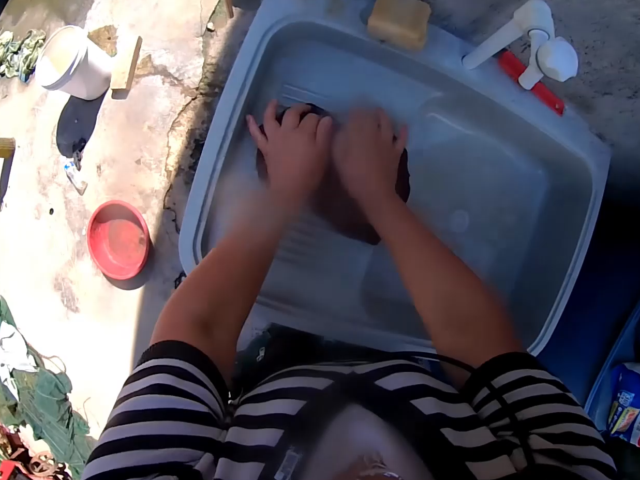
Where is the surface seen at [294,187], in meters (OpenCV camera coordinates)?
(-0.034, -0.068, 0.414)

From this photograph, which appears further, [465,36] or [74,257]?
[74,257]

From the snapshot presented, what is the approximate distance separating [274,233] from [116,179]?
68.15 inches

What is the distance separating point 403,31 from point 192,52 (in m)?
1.427

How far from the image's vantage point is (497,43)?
0.335 metres

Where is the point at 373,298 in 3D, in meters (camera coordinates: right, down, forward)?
(0.094, 0.104, 0.549)

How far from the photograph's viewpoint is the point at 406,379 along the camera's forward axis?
0.929 feet

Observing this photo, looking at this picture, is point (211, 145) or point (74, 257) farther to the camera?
point (74, 257)

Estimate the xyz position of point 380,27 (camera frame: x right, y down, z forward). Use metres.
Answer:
(0.088, -0.308, 0.384)

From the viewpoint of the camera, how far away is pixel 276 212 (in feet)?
1.313

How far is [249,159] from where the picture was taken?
0.503 meters

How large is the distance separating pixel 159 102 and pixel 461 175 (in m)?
1.472

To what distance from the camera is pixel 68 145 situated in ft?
4.469

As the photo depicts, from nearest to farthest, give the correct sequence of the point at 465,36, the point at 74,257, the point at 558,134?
the point at 465,36
the point at 558,134
the point at 74,257

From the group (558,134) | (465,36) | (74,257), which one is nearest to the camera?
(465,36)

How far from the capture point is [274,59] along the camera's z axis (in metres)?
0.477

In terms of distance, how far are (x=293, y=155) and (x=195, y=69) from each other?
1.375 meters

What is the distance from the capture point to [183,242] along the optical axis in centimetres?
49.3

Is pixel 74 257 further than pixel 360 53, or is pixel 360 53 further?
pixel 74 257

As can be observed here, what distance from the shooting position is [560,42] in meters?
0.192

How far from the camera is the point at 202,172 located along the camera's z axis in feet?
1.519

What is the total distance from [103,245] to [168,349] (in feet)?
5.191

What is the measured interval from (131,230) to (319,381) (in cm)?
156.7
